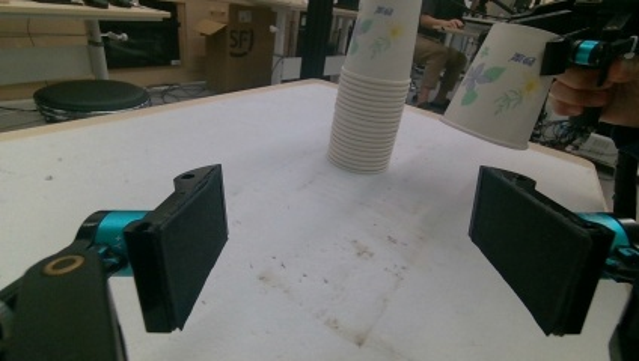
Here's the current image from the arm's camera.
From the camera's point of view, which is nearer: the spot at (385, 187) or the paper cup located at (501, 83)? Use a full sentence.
Of the two, the spot at (385, 187) and the paper cup located at (501, 83), the one nearest the camera is the paper cup located at (501, 83).
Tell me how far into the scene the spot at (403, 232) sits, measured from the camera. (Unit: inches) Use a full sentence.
The scene depth at the spot at (403, 232) is 10.7 inches.
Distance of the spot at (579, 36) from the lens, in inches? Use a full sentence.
From the lens, the spot at (579, 36) is about 8.8 inches away.
